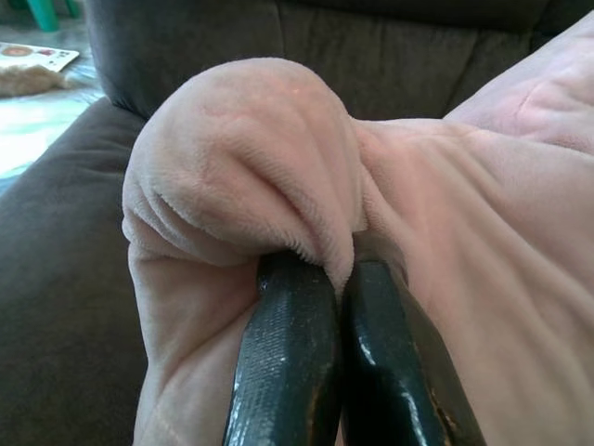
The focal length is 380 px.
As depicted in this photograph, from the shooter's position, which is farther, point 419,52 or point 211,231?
point 419,52

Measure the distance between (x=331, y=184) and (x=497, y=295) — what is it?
0.07m

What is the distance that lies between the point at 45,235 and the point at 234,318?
0.37 m

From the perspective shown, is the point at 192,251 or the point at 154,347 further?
the point at 154,347

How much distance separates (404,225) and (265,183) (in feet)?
0.18

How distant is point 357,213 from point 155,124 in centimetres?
5.2

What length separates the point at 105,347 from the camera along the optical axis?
32.7 centimetres

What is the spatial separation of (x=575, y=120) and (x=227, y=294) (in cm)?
13.8

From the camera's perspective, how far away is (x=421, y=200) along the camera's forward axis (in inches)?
4.61

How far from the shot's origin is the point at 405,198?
11.4 centimetres

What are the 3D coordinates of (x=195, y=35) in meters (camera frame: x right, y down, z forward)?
(-0.152, -0.266, 0.540)

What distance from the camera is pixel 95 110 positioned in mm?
603

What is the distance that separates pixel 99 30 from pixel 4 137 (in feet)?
3.89

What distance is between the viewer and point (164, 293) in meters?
0.11

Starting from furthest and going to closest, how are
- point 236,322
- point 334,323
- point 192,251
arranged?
1. point 236,322
2. point 192,251
3. point 334,323

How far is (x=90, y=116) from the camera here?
58.4cm

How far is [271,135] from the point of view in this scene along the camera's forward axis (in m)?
0.07

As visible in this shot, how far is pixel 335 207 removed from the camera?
2.90 inches

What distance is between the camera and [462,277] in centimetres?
11.3

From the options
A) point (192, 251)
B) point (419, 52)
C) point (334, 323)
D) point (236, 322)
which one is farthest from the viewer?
point (419, 52)

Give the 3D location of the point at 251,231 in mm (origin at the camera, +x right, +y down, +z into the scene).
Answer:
(-9, 2, 70)

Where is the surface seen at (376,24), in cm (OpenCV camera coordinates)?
(11.6, -30.3, 57.9)

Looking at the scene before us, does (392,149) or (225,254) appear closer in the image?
(225,254)
